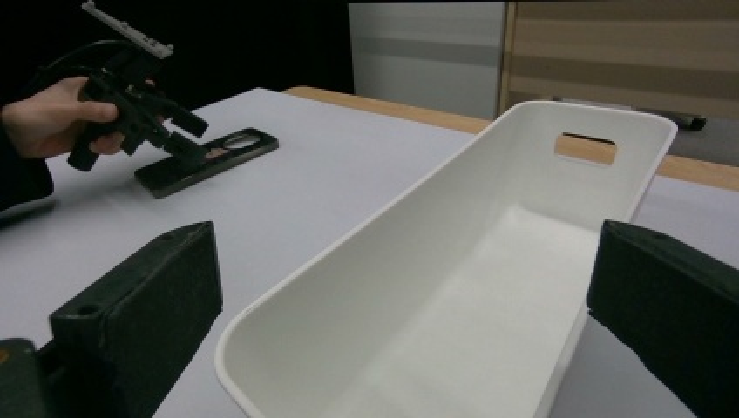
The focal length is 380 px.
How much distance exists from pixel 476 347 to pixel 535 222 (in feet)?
0.447

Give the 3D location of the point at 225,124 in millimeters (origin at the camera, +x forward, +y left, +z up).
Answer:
(584, 220, 132)

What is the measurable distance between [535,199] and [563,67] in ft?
4.088

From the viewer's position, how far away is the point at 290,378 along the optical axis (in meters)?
0.163

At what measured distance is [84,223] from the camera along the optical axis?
0.378 meters

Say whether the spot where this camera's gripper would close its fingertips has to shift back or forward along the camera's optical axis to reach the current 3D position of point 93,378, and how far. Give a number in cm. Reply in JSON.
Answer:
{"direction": "back", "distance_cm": 5.6}

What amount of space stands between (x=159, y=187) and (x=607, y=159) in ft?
1.642

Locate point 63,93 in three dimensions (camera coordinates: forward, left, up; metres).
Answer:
(0.368, 0.299, 0.115)

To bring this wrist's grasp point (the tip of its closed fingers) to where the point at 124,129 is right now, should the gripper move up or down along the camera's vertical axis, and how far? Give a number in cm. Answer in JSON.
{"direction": "up", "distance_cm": 8.9}

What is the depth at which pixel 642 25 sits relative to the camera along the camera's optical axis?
1124mm

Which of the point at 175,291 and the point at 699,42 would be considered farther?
the point at 699,42

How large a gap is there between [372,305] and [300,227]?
157 millimetres

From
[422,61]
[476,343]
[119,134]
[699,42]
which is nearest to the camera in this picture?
[476,343]

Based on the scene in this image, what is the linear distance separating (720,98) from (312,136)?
1.248 m

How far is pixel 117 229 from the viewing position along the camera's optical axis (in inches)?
14.36

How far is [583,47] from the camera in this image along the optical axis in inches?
49.26

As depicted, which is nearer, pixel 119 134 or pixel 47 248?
pixel 47 248

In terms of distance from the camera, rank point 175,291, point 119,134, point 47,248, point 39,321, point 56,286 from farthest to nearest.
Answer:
point 119,134
point 47,248
point 56,286
point 39,321
point 175,291

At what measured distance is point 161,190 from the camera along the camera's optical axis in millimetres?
404

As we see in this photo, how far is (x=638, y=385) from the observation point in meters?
0.193

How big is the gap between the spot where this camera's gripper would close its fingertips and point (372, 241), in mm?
70

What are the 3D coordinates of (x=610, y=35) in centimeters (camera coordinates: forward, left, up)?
(118.6, -76.9, 55.2)

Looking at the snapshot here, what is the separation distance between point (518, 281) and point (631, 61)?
1283mm

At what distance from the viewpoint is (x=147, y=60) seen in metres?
0.380

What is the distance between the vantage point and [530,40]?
1.345 m

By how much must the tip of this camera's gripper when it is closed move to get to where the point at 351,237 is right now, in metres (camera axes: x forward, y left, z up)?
(0.056, 0.016, -0.004)

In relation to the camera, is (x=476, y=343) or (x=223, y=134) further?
(x=223, y=134)
